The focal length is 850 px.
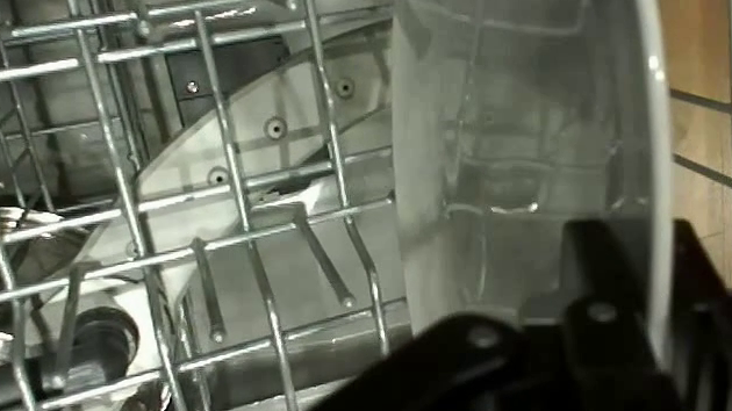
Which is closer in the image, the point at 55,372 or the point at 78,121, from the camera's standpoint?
the point at 55,372

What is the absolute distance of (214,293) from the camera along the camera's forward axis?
14.13 inches

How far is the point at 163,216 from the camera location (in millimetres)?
359

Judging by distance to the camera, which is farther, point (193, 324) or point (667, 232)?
point (193, 324)

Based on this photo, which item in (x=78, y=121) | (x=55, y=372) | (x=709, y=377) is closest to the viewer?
(x=709, y=377)

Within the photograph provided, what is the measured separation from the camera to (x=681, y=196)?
1.049m

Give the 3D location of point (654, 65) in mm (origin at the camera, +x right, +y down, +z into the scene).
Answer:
(47, -23, 134)

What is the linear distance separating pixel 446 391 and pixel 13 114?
60.9 cm

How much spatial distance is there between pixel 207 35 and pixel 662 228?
22.7 cm

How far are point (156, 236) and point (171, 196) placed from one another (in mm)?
21

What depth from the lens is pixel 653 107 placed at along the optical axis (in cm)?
13.5

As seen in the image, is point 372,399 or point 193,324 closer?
point 372,399

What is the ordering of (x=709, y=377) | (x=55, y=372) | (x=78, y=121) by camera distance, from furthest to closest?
(x=78, y=121) → (x=55, y=372) → (x=709, y=377)

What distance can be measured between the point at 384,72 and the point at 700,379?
25.6cm

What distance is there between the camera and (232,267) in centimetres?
36.9

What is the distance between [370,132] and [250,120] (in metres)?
0.051

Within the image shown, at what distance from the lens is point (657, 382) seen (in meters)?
0.100

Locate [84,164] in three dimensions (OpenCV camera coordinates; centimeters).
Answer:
(-22.7, -3.4, 73.3)

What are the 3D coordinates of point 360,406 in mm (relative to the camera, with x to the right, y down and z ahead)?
(0, 25, 107)

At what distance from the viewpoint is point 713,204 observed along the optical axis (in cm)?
106.3

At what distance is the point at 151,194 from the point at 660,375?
0.939ft

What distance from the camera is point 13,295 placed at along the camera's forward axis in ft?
1.098

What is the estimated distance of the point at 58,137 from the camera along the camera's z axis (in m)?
0.720
